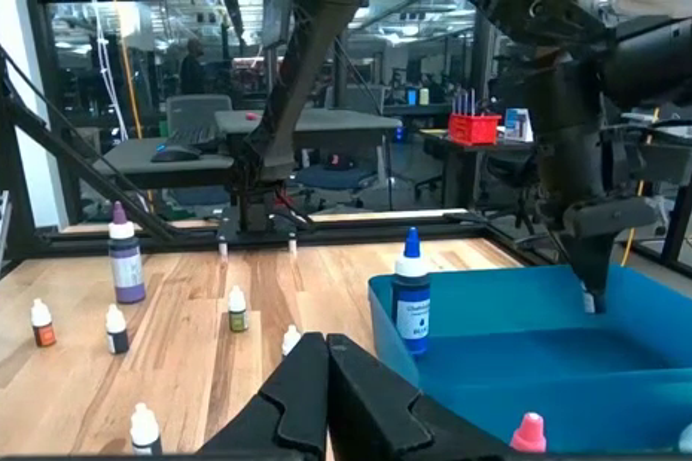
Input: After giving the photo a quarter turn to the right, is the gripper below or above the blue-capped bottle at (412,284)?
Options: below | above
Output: above
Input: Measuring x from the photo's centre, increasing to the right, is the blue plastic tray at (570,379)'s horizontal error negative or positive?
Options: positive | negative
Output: positive
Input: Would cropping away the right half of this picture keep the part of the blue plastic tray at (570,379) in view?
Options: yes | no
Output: no
